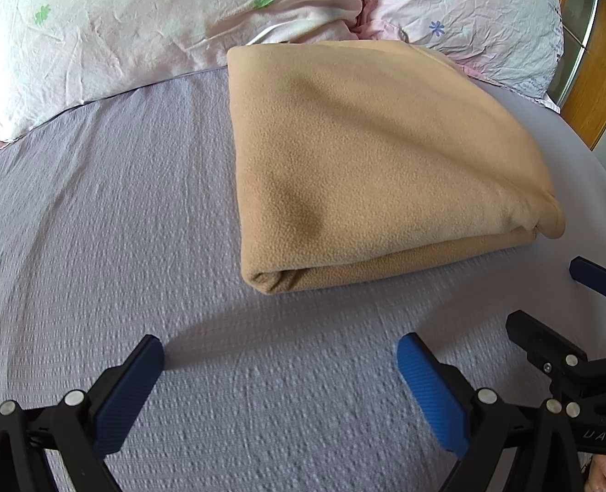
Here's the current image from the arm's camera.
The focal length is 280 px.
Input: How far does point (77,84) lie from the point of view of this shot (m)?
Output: Close to 0.192 metres.
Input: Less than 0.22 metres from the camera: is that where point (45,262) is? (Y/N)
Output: Y
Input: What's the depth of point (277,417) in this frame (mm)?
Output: About 93 millimetres from the camera.
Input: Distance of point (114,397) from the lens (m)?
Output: The depth is 0.061 metres.
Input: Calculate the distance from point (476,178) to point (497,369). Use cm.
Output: Roughly 9.4 centimetres.
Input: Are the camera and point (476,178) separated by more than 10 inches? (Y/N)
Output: N
